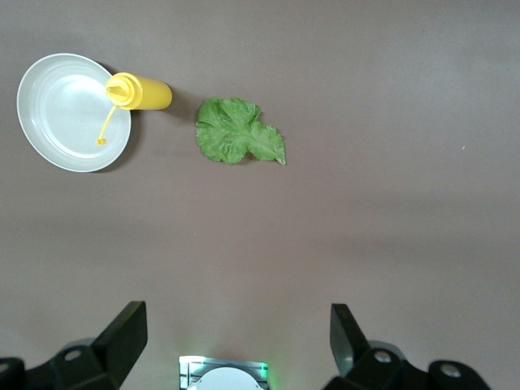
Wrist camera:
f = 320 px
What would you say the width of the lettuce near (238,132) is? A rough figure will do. 10 cm
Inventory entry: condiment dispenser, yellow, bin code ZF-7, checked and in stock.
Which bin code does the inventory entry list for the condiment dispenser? Bin code ZF-7
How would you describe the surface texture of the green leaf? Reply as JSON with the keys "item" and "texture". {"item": "green leaf", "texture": "crinkled and veined"}
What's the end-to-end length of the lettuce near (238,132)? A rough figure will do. 14 cm
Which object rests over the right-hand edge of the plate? It is a yellow squeeze bottle with a nozzle cap.
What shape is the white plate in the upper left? The white plate is round.
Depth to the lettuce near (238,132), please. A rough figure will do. 55 cm
